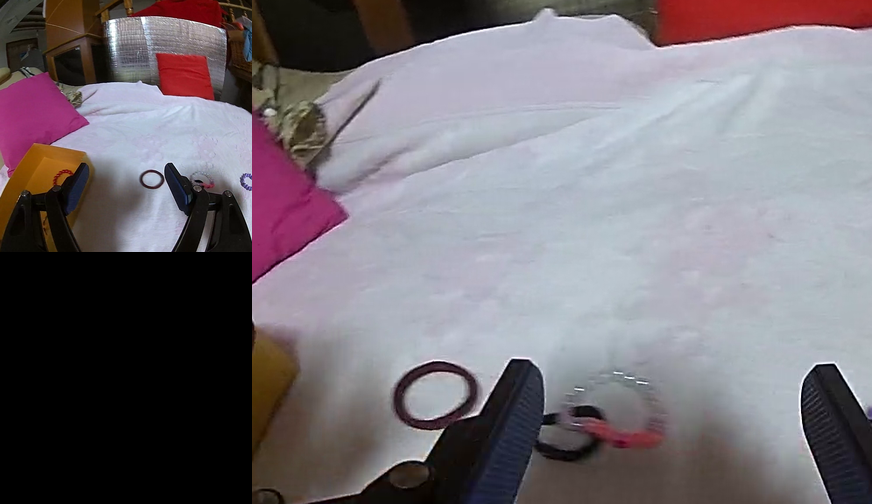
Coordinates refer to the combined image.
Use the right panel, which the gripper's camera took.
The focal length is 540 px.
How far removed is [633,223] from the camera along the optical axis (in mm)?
366

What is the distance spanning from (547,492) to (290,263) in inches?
16.80

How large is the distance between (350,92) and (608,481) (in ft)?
2.056

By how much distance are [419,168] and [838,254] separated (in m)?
0.475

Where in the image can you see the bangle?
(436,394)

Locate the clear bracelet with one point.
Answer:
(615,414)

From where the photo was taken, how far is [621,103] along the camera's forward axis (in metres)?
0.542

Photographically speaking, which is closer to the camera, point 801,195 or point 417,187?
point 801,195

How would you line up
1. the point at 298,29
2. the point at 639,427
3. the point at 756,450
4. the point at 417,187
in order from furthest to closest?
the point at 298,29, the point at 417,187, the point at 639,427, the point at 756,450

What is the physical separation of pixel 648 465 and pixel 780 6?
65.0cm

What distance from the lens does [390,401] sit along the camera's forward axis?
318 mm

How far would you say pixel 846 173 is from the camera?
1.082 feet

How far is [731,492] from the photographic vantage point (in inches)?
7.92

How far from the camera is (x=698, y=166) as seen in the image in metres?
0.396

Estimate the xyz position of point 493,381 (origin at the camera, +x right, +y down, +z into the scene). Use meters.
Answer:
(-0.041, 0.074, 0.305)

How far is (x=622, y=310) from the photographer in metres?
0.309

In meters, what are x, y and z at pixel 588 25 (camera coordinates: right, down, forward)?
(0.026, -0.282, 0.633)

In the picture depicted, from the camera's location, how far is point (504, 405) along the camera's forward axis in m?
0.103

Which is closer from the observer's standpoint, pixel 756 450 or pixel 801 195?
pixel 756 450
